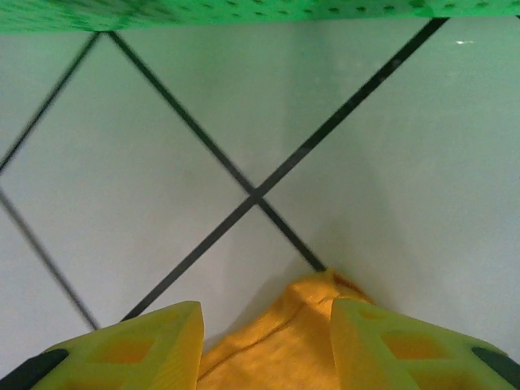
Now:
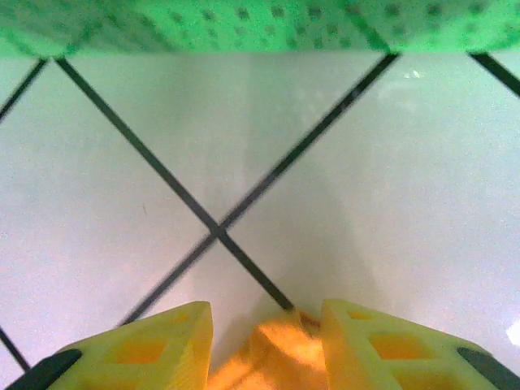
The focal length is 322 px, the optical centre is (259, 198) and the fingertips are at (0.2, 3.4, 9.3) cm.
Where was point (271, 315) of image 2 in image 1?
[304, 275]
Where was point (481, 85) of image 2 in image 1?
out of view
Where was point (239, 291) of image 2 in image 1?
[274, 252]
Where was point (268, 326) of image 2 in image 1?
[301, 284]
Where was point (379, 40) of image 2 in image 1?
[423, 5]
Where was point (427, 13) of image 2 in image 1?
out of view
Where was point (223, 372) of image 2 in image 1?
[257, 326]
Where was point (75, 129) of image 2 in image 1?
[125, 98]
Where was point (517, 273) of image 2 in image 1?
out of view
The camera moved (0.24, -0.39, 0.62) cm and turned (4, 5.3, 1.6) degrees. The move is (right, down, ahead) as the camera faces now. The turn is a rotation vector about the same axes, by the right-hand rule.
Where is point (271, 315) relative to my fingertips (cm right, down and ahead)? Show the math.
Same point in image 1: (304, 275)
Lens distortion: small
Without the rotation = (304, 275) rotated by (-4, -5.3, -1.6) degrees = (277, 298)
Disparity in y = 298 − 315 = -17 px
Pixels from centre = 298 − 198 = 100 px
Depth = (focal length × move down − pixels from centre × move ahead) ÷ disparity = (322 × (-0.39) − 100 × 0.62) ÷ (-17) = (-125.58 − 62) ÷ (-17) = -187.58 ÷ (-17) = 11.0 cm
Right of the camera = (x − centre x) × depth ÷ focal length = (271 − 259) × 11.0 ÷ 322 = 0.4 cm
Down from the camera = (y − centre y) × depth ÷ focal length = (315 − 198) × 11.0 ÷ 322 = 4.0 cm
From the fingertips = (right, down, depth) − fingertips = (0.4, 4.0, 11.0) − (0.2, 3.4, 9.3) = (0.2, 0.6, 1.7) cm
If I closed now, would that point be between the fingertips? maybe
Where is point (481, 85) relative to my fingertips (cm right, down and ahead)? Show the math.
Same point in image 1: out of view, so can't triangulate
Depth ≈ 9.8 cm
Right of the camera = (x − centre x) × depth ÷ focal length = (481 − 259) × 9.8 ÷ 322 = 6.8 cm
Down from the camera = (y − centre y) × depth ÷ focal length = (85 − 198) × 9.8 ÷ 322 = -3.4 cm
From the fingertips = (right, down, depth) − fingertips = (6.8, -3.4, 9.8) − (0.2, 3.4, 9.3) = (6.6, -6.8, 0.5) cm
If I closed now, would that point be between the fingertips? no
